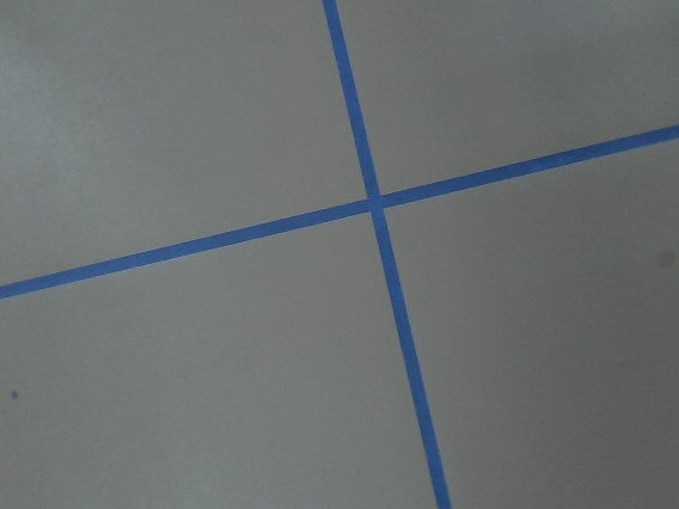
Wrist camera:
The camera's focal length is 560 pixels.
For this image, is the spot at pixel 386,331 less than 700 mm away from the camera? yep
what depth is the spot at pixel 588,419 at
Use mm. The spot at pixel 588,419 sits about 392 mm away.
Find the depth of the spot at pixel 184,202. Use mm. I'd estimate 427 mm.
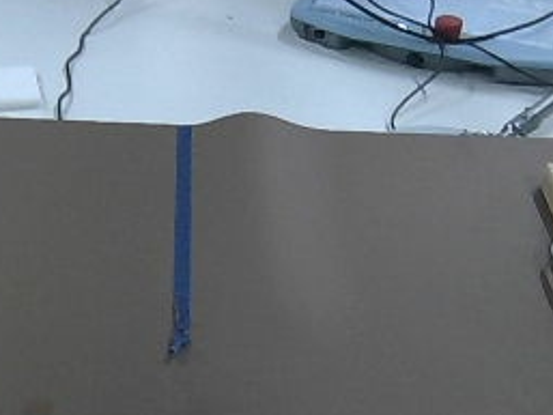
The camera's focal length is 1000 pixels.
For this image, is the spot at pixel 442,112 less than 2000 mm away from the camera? yep
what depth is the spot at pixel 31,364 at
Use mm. The spot at pixel 31,364 sits about 495 mm away.
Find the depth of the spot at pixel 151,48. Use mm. I'd estimate 1076 mm.
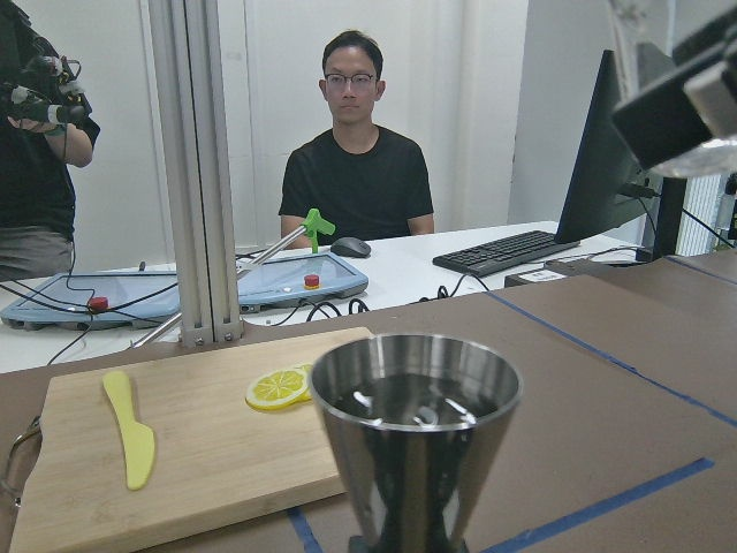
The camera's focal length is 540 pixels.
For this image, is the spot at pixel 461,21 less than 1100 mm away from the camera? nope
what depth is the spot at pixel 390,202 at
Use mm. The spot at pixel 390,202 sits about 1696 mm away.
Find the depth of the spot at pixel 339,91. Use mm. I'd estimate 1578 mm.
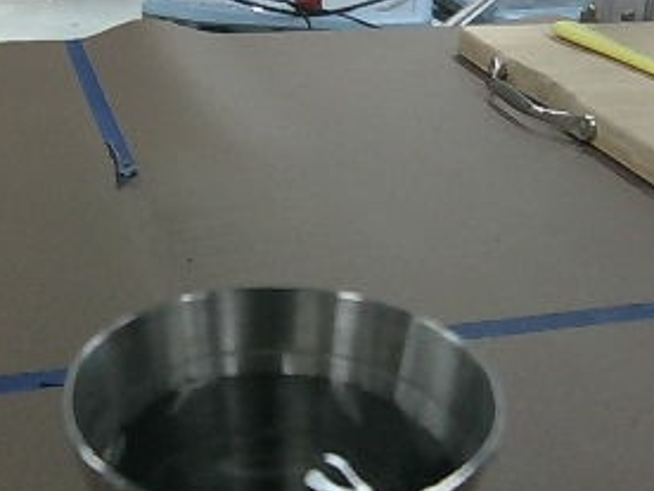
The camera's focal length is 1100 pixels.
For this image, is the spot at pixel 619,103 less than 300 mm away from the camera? nope
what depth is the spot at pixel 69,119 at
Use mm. The spot at pixel 69,119 sits about 553 mm away.
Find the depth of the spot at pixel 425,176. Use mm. I'd estimate 506 mm.
